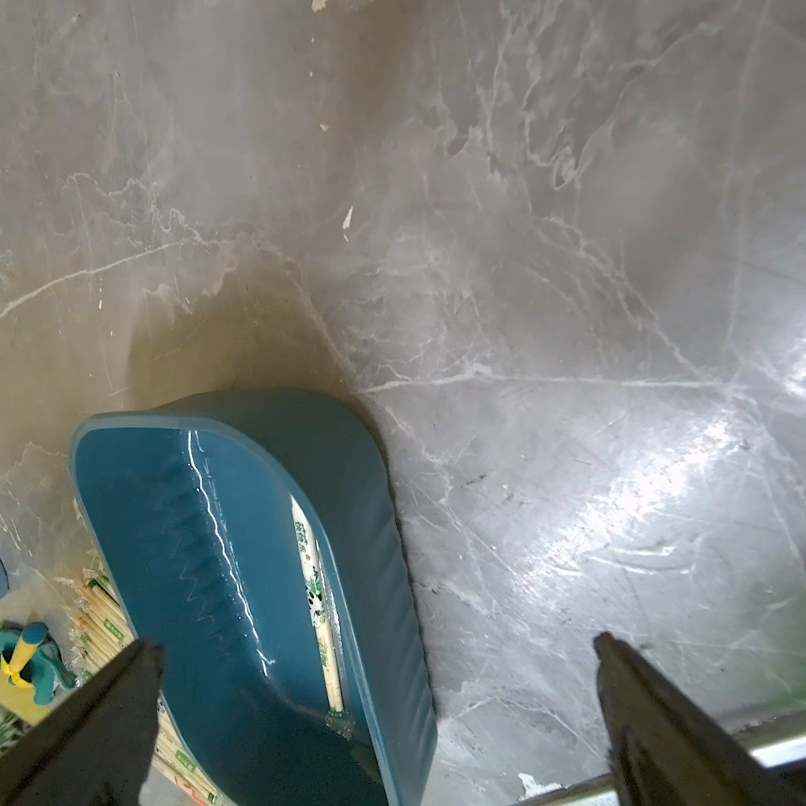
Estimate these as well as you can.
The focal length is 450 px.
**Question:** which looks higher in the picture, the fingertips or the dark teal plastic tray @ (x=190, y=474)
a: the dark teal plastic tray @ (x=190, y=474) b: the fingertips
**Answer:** a

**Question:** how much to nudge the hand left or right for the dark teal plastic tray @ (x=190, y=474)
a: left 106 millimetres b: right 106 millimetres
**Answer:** a

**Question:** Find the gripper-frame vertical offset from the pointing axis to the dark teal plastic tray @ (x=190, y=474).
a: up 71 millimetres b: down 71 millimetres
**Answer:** b

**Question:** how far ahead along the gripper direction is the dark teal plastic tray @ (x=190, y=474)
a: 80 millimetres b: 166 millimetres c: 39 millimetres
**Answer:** b

